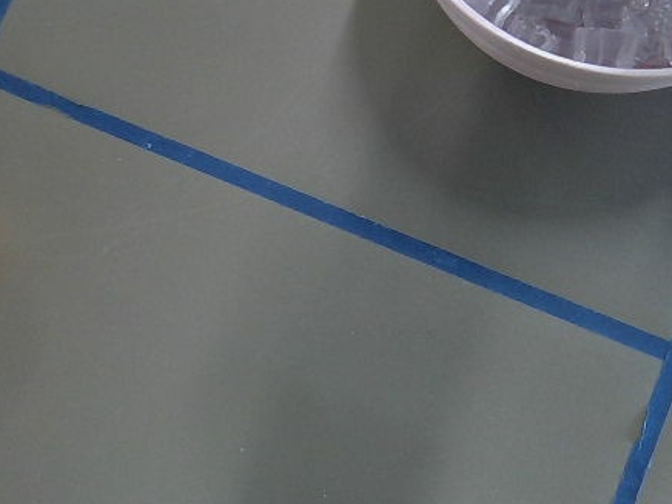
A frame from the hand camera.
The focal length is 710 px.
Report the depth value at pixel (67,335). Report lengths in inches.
About 14.8 inches.
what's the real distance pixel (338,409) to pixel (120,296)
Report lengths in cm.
About 12.5 centimeters.
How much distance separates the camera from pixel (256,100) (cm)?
About 37.7 centimeters.
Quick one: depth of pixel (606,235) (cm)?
About 34.5 centimeters.
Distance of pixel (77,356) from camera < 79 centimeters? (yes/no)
Yes.
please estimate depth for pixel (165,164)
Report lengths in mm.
About 380 millimeters.
